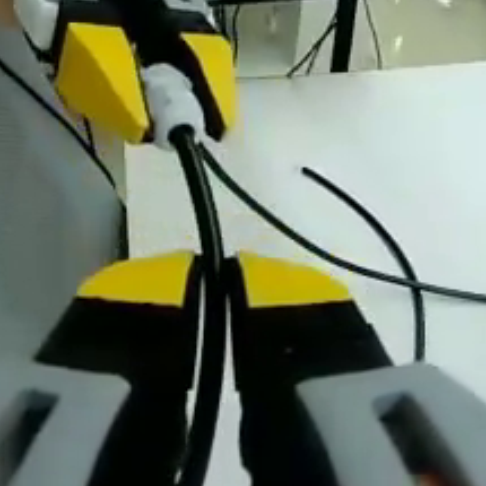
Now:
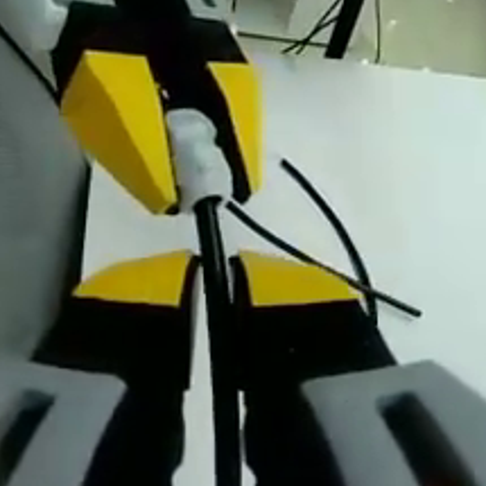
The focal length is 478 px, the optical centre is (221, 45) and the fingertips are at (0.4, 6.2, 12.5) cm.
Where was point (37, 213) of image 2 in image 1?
[80, 250]
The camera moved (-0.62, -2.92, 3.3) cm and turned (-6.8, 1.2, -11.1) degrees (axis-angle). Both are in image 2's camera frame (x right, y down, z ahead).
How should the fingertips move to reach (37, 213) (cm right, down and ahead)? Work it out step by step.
Same point in image 1: (80, 250)
Lens distortion: large, but it has little effect on this depth
With the camera's turn undone = (80, 250) rotated by (6.8, -1.2, 11.1) degrees = (44, 157)
Parallax in y = 157 - 213 = -56 px
Pixels from centre = 157 - 45 = 112 px
Depth = (focal length · move down - pixels from centre · move ahead) / parallax = (478 · (-2.92) - 112 · 3.3) / (-56) = (-1395.76 - 369.6) / (-56) = -1765.36 / (-56) = 31.5 cm
Right of the camera ≈ -13.5 cm
Down from the camera ≈ 12.3 cm
From the fingertips = (right, down, depth) - fingertips = (-13.5, 12.3, 31.5) - (0.4, 6.2, 12.5) = (-13.9, 6.1, 19.0) cm
Is that point where the fingertips would close? no
